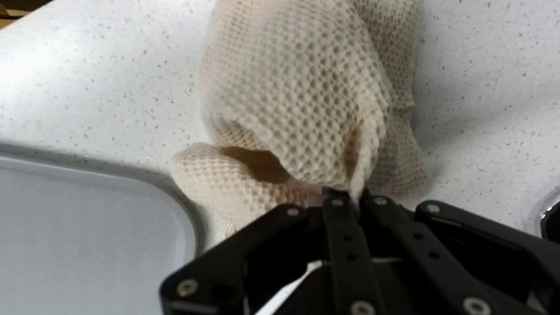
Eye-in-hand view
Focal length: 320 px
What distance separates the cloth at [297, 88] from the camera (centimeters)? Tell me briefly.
13.9 cm, roughly.
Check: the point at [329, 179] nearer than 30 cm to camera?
yes
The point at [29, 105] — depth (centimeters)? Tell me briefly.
The camera is 24.6 cm from the point at [29, 105].
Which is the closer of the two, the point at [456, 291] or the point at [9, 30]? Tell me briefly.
The point at [456, 291], it seems.
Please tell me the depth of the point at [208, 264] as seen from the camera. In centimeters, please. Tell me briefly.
9.3 cm, roughly.
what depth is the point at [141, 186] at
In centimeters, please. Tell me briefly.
Around 25.6 cm.
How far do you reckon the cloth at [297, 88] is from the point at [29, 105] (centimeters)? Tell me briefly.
About 22.9 cm apart.
